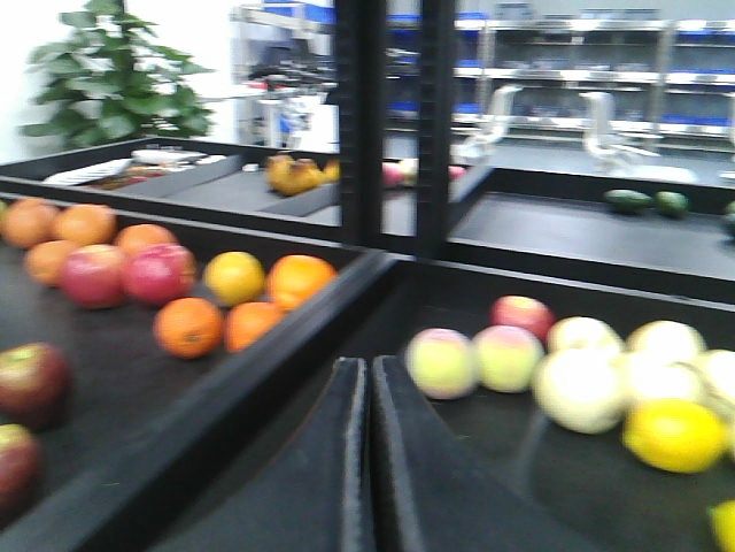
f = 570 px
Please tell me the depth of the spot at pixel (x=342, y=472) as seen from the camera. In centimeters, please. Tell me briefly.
Somewhere near 7.5 centimeters.
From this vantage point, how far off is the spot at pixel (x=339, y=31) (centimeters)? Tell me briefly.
Depth: 84.1 centimeters.
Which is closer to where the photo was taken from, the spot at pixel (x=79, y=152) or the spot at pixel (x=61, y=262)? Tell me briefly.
It's the spot at pixel (x=61, y=262).
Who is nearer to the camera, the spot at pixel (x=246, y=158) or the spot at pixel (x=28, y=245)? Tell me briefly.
The spot at pixel (x=28, y=245) sits closer.
